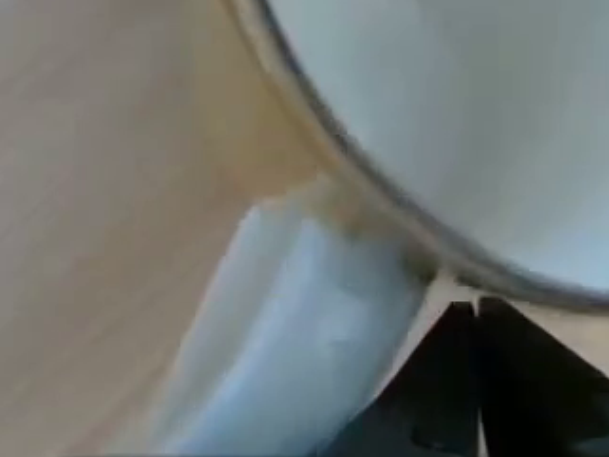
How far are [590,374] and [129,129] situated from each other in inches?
5.24

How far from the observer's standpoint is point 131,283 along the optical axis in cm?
16.6

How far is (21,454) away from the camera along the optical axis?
159 millimetres

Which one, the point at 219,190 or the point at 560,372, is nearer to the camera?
the point at 560,372

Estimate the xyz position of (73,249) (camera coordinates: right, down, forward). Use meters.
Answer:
(-0.057, 0.005, 0.163)

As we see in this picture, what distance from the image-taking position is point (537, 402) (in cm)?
6.3

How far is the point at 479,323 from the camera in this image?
90 mm

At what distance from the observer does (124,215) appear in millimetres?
166

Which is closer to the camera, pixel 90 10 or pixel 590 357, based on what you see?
pixel 90 10

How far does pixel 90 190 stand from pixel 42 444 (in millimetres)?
64

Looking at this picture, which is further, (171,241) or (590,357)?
(590,357)

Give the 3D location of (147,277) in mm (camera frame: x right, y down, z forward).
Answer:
(-40, 13, 167)

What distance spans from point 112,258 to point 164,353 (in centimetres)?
2.8

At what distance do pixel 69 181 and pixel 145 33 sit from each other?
4.3cm

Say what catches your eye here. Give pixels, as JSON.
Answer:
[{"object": "cream mug", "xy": [560, 82]}]

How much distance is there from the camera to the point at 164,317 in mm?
168

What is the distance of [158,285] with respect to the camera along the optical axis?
0.168 meters

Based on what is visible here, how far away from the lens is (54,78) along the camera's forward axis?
0.163m
